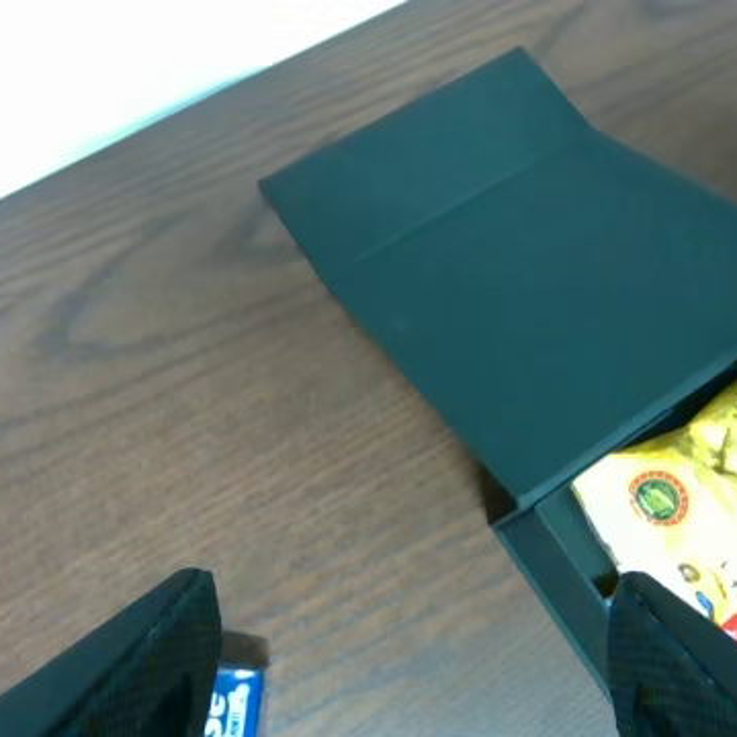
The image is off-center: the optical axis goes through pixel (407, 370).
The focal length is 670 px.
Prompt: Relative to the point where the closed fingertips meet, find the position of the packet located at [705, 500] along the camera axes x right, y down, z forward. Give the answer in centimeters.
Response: (13.7, 2.7, 21.0)

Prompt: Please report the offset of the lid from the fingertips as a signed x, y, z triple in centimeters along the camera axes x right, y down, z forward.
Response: (7.8, -7.8, 24.8)

